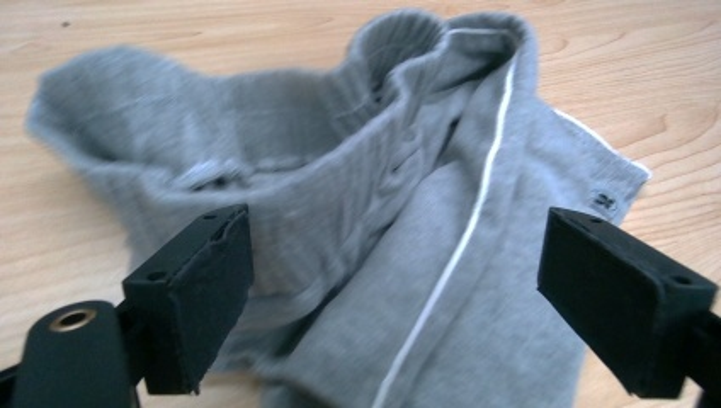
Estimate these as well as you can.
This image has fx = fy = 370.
What's the camera's distance to point (223, 136)? Measure in centimeters. Round it.

20

What's the camera's distance to point (216, 383)? Measure in centimeters. Round it.

14

Next, the distance between point (577, 82) and point (419, 204). Measure in centimeters. Round it.

20

How far does point (419, 204) lie from the point of view of this shot? Measure in centimeters. Round it.

17

What's the depth to point (624, 56)? Measure in centimeters. Round it.

30

What's nearer the camera in this picture, point (244, 158) or point (577, 82)?

point (244, 158)

Guess how far point (674, 126) is from the lens. Measure in centimeters. Round it.

26

Checking: how far is point (244, 158) from point (624, 56)? Measure in centimeters. Round it.

32

